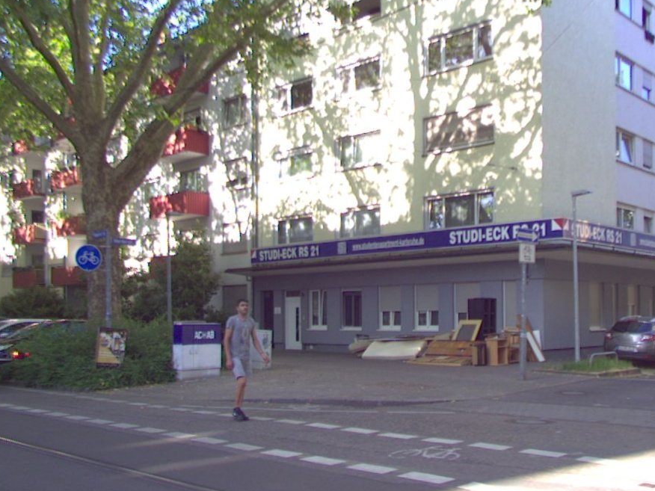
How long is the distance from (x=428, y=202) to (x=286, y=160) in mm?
8155

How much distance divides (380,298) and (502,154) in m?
6.97

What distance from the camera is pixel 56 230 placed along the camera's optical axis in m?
45.4

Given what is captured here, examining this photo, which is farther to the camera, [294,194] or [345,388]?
[294,194]

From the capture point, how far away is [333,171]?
30.1 metres

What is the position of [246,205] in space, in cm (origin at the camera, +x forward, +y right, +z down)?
(3389, -354, -169)

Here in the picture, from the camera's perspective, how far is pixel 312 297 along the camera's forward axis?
100ft

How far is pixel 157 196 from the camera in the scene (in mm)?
36903

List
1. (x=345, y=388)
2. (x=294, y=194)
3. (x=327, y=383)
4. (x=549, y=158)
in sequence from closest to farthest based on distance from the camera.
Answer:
(x=345, y=388)
(x=327, y=383)
(x=549, y=158)
(x=294, y=194)

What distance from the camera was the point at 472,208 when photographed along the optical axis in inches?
1006

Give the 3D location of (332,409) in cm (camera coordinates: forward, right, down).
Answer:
(1268, 10, 275)

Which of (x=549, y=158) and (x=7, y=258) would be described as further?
(x=7, y=258)

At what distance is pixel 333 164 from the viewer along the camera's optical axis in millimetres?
30046

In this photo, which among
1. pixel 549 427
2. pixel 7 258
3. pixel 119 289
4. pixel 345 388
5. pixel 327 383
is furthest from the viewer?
pixel 7 258

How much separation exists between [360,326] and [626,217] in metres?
11.2

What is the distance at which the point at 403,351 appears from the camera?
23.7 m

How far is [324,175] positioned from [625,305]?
12611mm

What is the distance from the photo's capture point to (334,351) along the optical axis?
29080 mm

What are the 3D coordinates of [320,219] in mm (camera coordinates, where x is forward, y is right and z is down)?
(30406, -233, -1000)

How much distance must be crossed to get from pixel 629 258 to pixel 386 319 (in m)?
9.02

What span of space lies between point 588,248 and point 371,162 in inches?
392

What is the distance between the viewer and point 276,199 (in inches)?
1276

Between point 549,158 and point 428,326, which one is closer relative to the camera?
point 549,158
